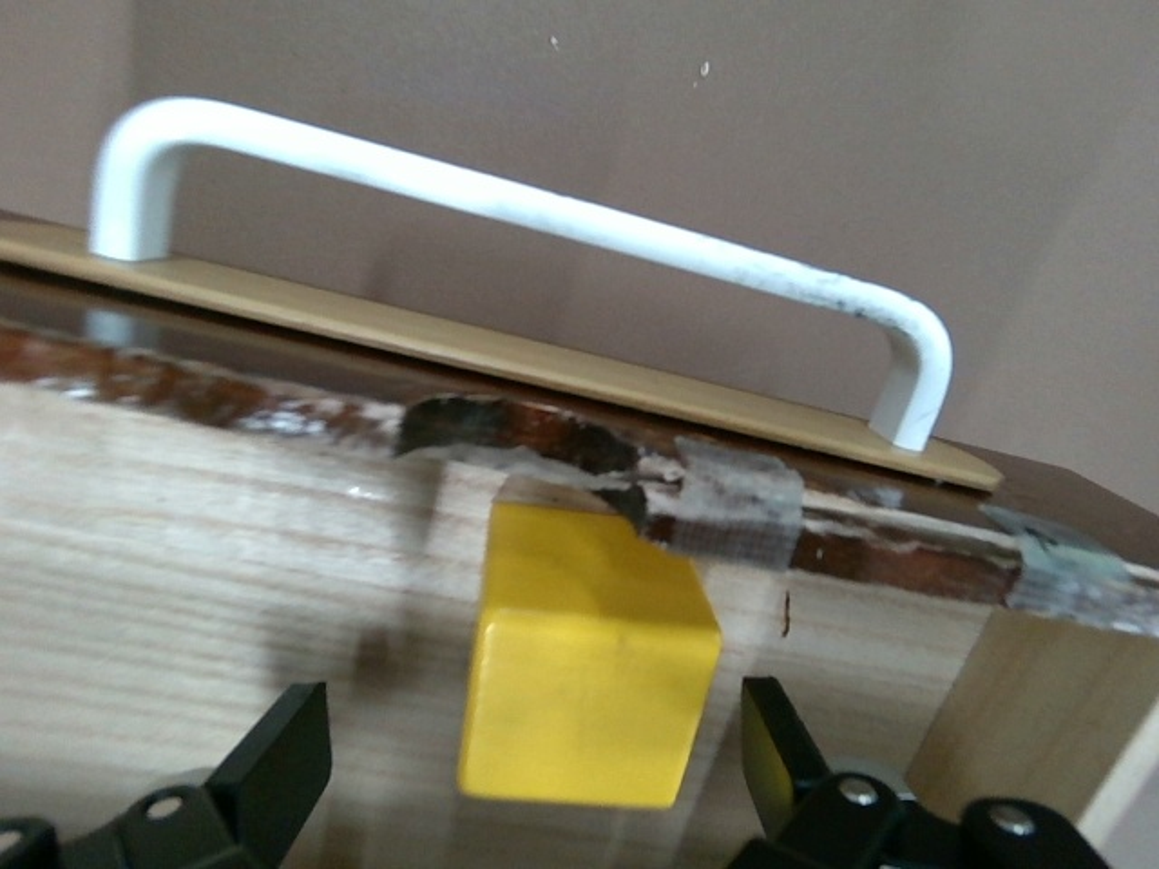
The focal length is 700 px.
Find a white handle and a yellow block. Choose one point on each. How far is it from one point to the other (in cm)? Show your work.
White handle: at (147, 143), depth ≈ 11.7 cm
Yellow block: at (598, 638), depth ≈ 13.4 cm
Difference across the image ≈ 11.7 cm
Depth difference = 13.4 - 11.7 = 1.7 cm
Distance = sqrt(difference across the image^2 + depth difference^2) = sqrt(11.7^2 + 1.7^2) = 11.8 cm
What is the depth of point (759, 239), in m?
0.28
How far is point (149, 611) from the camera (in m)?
0.18
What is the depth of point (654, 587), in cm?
15.0
